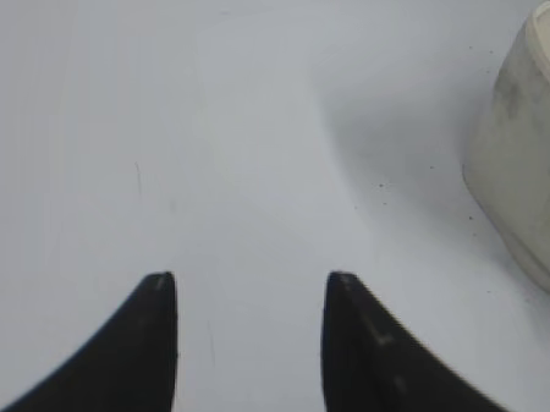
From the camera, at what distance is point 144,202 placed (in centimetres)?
43.9

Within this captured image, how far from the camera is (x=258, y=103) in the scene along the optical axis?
51.3cm

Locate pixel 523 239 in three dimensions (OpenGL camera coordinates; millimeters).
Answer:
(157, -20, -397)

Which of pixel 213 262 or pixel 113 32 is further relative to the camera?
pixel 113 32

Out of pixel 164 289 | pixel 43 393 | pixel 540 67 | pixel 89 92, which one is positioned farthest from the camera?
pixel 89 92

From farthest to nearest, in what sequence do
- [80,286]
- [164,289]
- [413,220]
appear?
[413,220]
[80,286]
[164,289]

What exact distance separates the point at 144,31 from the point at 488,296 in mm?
382

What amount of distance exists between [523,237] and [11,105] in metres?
0.405

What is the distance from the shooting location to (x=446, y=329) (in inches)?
15.61

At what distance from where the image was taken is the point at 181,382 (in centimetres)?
36.1

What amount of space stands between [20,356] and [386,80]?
37.1 cm

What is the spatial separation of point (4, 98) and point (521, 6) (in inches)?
20.23

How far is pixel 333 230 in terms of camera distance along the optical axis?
0.437 metres

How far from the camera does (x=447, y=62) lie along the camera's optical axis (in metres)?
0.562

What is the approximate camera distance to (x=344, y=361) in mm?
102

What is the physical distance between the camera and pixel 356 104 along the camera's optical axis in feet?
1.705

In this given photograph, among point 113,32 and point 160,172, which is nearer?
point 160,172

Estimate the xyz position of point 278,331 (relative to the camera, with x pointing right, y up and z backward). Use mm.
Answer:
(2, -78, -385)

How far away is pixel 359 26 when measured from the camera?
59.1 cm

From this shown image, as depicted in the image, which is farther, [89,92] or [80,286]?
[89,92]

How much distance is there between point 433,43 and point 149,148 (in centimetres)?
29.5

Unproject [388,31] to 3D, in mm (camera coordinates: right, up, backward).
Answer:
(111, 172, -588)

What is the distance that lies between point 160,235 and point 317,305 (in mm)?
118
